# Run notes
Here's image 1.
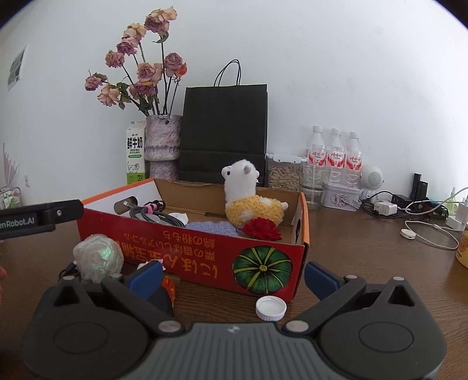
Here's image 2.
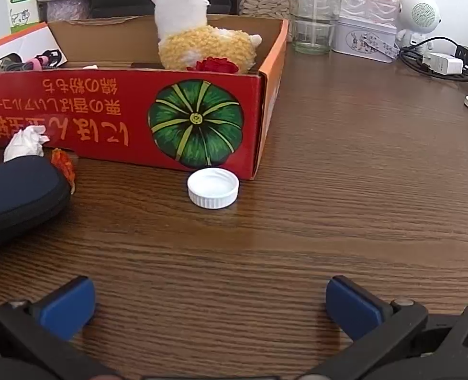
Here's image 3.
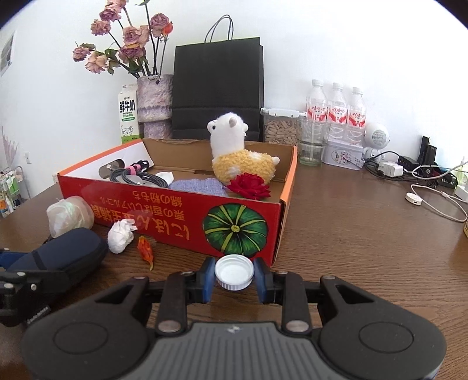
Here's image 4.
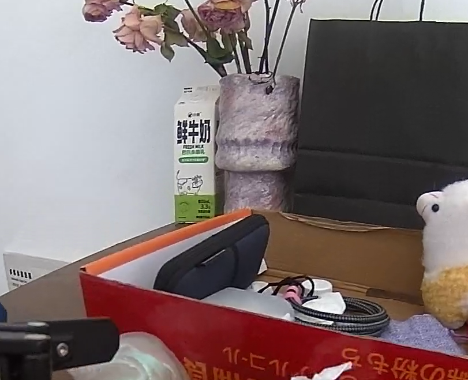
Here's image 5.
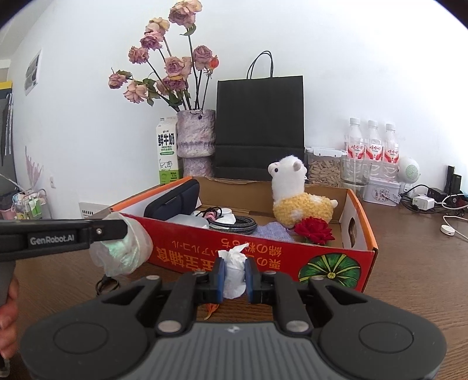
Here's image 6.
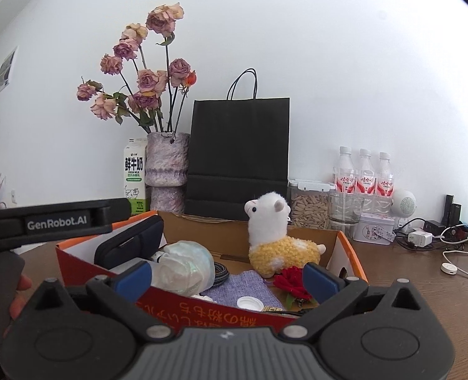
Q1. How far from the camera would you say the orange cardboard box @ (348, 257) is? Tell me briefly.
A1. 24.9 cm or so.

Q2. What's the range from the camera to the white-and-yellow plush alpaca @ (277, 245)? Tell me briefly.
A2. Maybe 31.1 cm.

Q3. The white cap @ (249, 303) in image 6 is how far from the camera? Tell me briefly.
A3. 24.3 cm from the camera.

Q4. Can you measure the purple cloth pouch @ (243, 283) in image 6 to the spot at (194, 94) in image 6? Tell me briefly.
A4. The distance is about 59.2 cm.

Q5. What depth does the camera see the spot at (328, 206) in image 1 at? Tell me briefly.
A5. Approximately 56.6 cm.

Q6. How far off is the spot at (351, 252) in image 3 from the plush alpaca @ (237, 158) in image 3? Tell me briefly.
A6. Estimated: 22.2 cm.

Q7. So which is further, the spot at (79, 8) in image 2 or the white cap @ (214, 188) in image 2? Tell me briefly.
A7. the spot at (79, 8) in image 2

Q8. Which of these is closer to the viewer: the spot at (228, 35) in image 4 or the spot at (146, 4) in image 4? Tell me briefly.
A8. Should be the spot at (228, 35) in image 4.

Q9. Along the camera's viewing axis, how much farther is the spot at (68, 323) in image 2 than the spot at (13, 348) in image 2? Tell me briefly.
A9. 3.4 cm more distance.

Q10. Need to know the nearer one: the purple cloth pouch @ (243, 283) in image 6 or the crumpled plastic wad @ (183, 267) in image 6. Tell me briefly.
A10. Pretty sure it's the crumpled plastic wad.

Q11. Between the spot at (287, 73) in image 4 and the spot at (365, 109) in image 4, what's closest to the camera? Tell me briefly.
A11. Looks like the spot at (365, 109) in image 4.

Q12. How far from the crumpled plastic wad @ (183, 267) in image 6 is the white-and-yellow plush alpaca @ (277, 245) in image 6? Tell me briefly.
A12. About 14.8 cm.

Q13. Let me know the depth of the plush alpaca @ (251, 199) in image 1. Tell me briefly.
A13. About 38.0 cm.

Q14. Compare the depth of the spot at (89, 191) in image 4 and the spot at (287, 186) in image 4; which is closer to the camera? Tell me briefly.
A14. Going with the spot at (287, 186) in image 4.

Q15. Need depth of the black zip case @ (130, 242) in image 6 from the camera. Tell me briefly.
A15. Approximately 26.8 cm.

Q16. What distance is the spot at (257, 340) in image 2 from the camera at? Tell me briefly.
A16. It's roughly 14.1 cm from the lens.

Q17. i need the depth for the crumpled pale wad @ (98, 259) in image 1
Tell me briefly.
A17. Estimated at 19.8 cm.

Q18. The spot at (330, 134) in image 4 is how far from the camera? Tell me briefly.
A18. I'd say 58.9 cm.

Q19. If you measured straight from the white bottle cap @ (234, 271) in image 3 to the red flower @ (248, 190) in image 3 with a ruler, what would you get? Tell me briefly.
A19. I get 18.9 cm.

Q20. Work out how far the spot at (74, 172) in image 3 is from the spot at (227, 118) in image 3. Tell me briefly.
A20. Roughly 26.4 cm in a straight line.

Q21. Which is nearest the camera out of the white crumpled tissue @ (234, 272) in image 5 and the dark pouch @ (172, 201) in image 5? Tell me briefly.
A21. The white crumpled tissue, it seems.

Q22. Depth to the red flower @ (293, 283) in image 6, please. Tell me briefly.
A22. 26.0 cm or so.

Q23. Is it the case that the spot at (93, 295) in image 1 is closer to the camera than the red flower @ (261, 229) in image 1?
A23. yes

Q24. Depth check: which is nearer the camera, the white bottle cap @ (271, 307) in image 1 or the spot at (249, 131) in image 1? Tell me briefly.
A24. The white bottle cap @ (271, 307) in image 1 is closest.

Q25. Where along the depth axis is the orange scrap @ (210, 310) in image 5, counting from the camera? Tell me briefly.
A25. Estimated at 20.0 cm.

